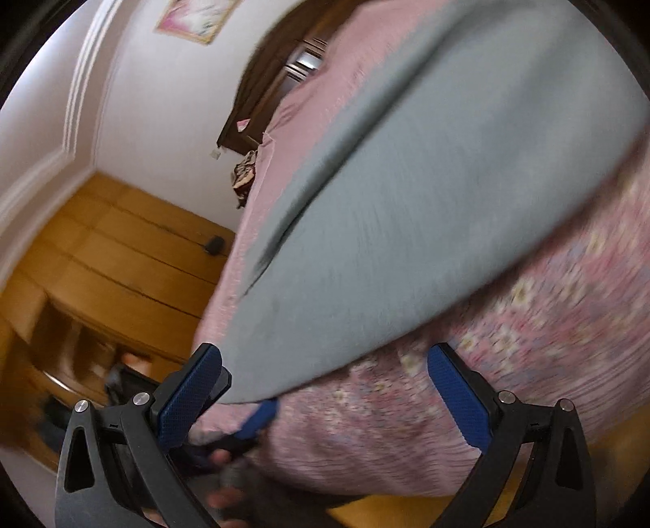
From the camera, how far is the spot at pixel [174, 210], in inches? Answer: 100.8 inches
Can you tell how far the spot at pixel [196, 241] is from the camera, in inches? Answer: 98.6 inches
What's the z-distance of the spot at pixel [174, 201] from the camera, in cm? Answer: 259.2 centimeters
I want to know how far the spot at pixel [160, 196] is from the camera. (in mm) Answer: 2514 millimeters
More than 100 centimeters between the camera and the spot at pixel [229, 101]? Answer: yes
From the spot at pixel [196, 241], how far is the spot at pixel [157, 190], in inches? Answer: 36.2 inches
